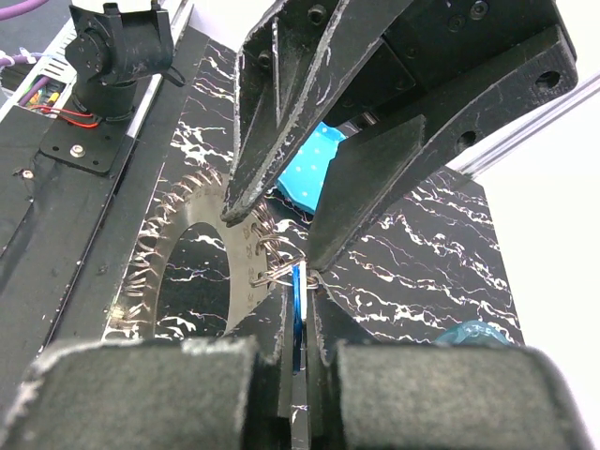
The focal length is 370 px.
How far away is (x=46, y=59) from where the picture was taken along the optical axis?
0.445m

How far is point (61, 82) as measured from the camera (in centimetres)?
44.2

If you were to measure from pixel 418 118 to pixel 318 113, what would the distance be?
0.161 ft

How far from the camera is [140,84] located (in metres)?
0.493

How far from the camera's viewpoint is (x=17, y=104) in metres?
0.400

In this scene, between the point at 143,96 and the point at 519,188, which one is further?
the point at 519,188

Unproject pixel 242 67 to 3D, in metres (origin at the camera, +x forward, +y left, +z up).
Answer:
(0.154, 0.026, 0.068)

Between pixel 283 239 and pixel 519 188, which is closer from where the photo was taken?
pixel 283 239

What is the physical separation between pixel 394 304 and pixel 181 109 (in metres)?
0.425

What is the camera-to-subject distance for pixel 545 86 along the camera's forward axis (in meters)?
0.130

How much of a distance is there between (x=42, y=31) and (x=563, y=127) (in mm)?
918

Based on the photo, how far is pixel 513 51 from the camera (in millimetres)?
129

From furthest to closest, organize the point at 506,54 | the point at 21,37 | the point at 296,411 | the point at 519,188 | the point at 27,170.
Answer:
1. the point at 519,188
2. the point at 21,37
3. the point at 27,170
4. the point at 506,54
5. the point at 296,411

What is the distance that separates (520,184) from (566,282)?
245mm

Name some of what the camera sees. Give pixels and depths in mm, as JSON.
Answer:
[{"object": "thin blue-headed key", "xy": [297, 286], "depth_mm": 118}]

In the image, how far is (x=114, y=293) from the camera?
1.215 ft

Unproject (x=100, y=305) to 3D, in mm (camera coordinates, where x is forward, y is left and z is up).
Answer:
(359, 200, -75)

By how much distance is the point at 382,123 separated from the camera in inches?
6.47
